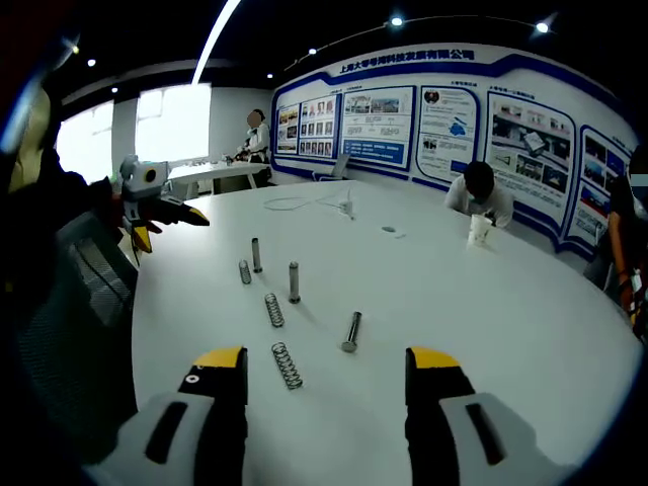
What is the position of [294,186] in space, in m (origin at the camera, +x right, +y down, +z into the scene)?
(-0.167, -0.316, 1.023)

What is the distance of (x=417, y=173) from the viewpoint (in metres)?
2.13

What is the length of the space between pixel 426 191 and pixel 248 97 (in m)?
4.38

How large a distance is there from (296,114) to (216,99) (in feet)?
6.32

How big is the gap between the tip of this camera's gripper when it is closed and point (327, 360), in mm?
95

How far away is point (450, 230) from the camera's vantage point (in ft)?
2.03

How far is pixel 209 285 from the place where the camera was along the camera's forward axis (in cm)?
29.8

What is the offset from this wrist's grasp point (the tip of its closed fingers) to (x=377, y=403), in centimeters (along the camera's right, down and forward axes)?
(4.2, 8.2, 3.3)

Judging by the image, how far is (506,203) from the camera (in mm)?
988

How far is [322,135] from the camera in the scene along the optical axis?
3142 mm

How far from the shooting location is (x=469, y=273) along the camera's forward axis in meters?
0.38

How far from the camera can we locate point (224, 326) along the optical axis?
0.23 m

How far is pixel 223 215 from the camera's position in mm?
599

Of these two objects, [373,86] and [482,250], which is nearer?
[482,250]

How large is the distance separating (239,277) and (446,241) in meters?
0.52

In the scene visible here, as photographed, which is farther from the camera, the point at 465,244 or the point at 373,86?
the point at 373,86

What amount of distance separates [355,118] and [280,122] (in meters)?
2.29

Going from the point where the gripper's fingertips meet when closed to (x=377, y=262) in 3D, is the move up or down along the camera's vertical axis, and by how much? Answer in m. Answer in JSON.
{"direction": "up", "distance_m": 0.038}

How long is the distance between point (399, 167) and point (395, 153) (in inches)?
7.24

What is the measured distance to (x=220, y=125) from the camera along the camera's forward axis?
11.922ft

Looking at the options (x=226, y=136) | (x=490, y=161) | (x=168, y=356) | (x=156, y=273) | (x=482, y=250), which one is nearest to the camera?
(x=168, y=356)

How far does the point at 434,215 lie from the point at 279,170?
4.41 metres

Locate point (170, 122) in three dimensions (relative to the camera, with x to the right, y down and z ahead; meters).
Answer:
(-3.220, -2.629, 2.866)

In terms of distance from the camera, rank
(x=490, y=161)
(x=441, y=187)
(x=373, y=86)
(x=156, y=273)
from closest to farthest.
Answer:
(x=156, y=273)
(x=490, y=161)
(x=441, y=187)
(x=373, y=86)

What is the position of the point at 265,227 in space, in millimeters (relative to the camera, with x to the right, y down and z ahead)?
(-158, -58, 527)

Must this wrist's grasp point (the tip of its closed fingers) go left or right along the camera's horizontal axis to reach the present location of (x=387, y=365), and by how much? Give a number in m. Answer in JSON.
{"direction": "right", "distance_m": 0.060}

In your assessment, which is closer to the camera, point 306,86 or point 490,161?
point 490,161
